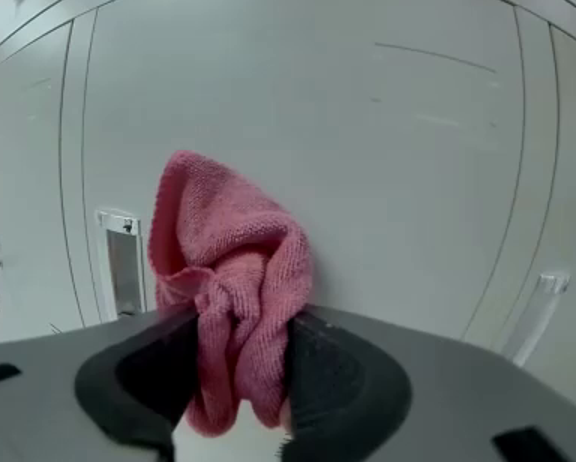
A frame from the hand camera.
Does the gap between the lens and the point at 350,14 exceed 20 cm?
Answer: no
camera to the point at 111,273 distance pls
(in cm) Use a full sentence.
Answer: The distance between the lens and the point at 111,273 is 13.3 cm.
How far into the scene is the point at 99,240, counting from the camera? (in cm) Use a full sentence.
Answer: In camera coordinates, the point at 99,240 has a depth of 12.5 cm.
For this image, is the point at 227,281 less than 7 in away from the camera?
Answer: yes
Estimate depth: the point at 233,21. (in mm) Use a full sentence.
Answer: The distance between the lens and the point at 233,21 is 79 mm.
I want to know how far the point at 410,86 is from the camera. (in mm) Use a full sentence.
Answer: In this image, the depth of the point at 410,86 is roughly 84 mm.
